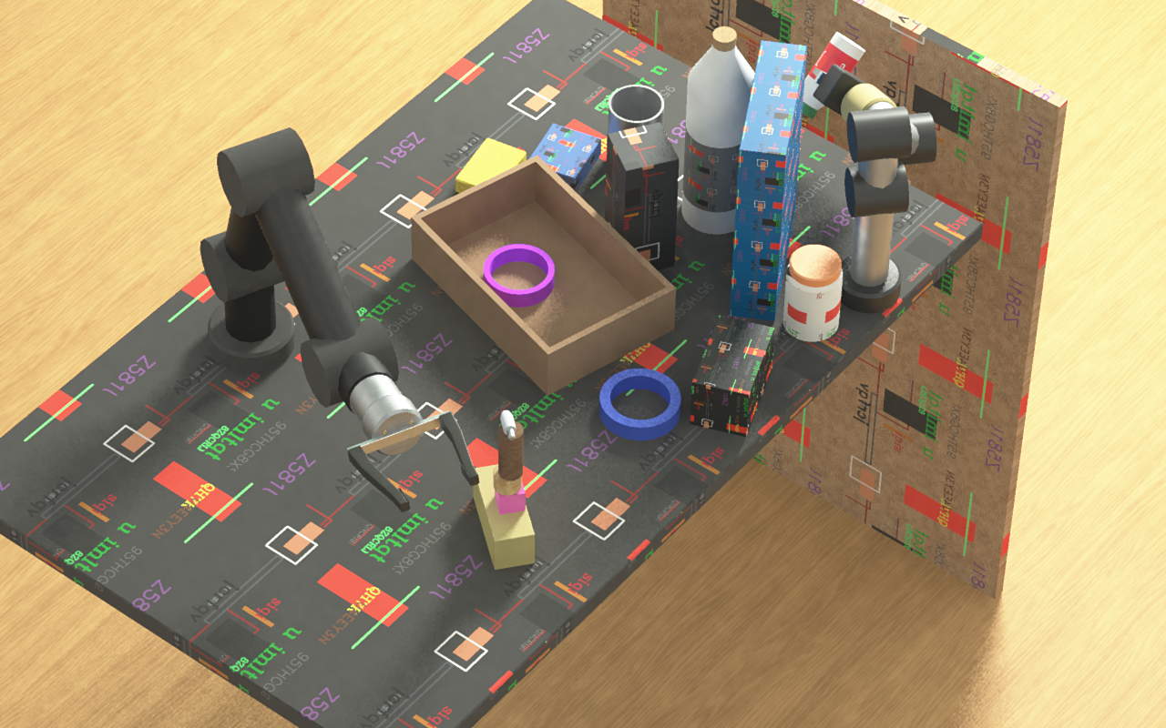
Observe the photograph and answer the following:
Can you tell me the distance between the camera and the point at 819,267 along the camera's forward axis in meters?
5.404

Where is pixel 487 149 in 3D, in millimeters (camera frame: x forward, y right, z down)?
(5665, -126, -283)

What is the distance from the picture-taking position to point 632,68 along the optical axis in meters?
5.824

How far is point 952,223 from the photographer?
18.459 ft

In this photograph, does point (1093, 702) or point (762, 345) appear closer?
point (762, 345)

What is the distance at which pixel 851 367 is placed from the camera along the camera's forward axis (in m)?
6.239

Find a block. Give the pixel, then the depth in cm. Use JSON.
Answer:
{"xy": [503, 529], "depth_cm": 517.5}

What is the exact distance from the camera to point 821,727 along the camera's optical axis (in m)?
6.171

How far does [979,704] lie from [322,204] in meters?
1.289

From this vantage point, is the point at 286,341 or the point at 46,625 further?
the point at 46,625

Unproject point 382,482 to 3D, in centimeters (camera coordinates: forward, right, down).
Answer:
(496.5, -23.2, 13.8)

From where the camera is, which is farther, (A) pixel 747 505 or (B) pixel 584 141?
(A) pixel 747 505

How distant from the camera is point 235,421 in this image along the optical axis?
5.362 m

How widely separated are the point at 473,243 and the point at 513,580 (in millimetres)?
578

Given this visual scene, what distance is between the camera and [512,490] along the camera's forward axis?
203.27 inches

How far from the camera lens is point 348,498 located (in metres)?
5.276

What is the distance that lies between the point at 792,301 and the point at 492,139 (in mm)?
509

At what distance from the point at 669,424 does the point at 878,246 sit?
0.362 meters

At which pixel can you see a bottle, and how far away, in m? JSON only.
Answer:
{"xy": [715, 134], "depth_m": 5.476}
